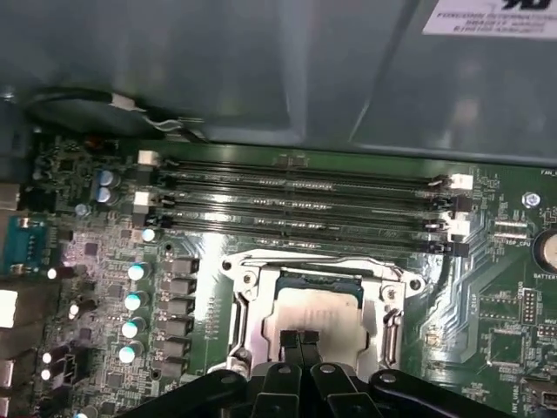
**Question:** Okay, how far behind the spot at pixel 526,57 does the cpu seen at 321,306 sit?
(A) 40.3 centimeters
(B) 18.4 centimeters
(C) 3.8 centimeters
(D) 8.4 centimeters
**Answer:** (D)

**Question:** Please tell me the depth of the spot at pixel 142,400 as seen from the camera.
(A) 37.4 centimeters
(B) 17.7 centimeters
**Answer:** (B)

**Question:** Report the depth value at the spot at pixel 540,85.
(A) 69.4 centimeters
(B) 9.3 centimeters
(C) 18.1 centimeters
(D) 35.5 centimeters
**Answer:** (B)

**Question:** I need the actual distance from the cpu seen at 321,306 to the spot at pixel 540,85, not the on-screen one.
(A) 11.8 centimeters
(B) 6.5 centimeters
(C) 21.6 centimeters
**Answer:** (A)

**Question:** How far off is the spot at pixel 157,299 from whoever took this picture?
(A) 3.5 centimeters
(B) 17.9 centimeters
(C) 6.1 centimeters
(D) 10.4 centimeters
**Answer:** (B)

